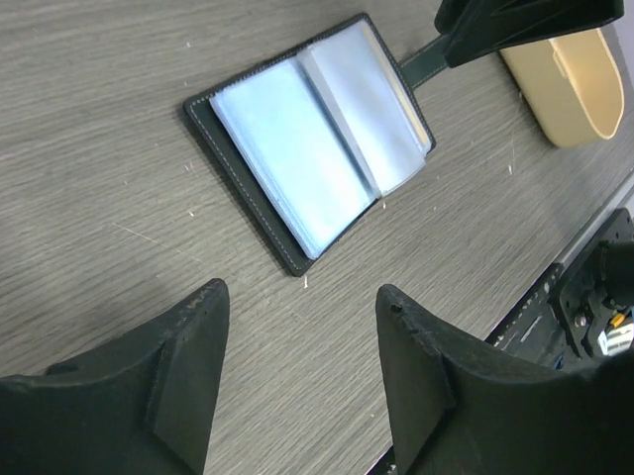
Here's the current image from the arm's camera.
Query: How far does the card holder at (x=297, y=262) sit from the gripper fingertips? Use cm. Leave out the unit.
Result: 7.5
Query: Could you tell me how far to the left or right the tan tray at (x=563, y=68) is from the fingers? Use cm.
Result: right: 21.3
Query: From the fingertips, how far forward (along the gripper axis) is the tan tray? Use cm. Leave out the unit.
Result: 25.1
